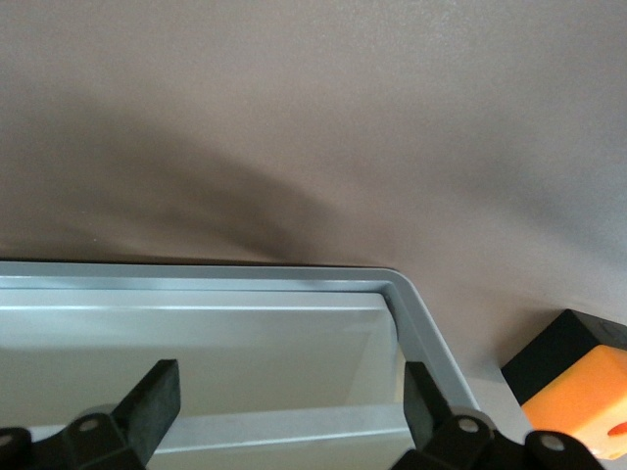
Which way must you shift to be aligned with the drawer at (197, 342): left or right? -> left
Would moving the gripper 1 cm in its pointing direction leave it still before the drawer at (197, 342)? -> yep
